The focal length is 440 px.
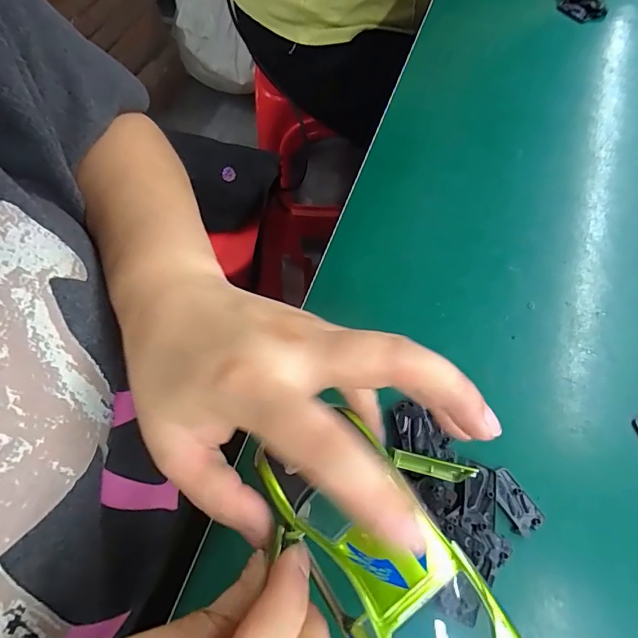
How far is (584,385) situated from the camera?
0.848ft

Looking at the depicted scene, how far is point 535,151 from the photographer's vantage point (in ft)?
1.092

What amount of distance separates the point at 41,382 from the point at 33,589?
8.5 cm

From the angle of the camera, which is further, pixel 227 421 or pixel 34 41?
pixel 34 41

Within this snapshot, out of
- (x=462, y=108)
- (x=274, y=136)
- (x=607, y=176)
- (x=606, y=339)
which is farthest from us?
(x=274, y=136)

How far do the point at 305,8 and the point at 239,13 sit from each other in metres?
0.131

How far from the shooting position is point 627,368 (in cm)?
26.1

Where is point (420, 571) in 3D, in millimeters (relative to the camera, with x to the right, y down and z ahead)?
(35, 87, 154)

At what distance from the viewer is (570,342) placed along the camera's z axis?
0.885ft

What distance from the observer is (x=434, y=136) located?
1.187ft

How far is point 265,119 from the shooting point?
88.3 cm

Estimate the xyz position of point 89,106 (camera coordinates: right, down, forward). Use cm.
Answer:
(-13.0, -12.1, 25.6)

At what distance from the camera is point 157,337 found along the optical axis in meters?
0.186

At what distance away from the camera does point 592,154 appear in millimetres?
330

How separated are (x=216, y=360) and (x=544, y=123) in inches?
13.02

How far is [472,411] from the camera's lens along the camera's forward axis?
0.157 m

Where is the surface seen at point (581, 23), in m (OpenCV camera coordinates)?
(0.245, -0.275, 0.396)

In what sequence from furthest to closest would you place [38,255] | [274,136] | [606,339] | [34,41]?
[274,136], [606,339], [34,41], [38,255]

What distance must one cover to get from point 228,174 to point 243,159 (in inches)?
1.24

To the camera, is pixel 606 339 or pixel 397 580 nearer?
pixel 397 580

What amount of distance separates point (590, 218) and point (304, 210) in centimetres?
75.7

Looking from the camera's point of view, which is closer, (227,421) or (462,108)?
(227,421)

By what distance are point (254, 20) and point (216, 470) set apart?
666 millimetres
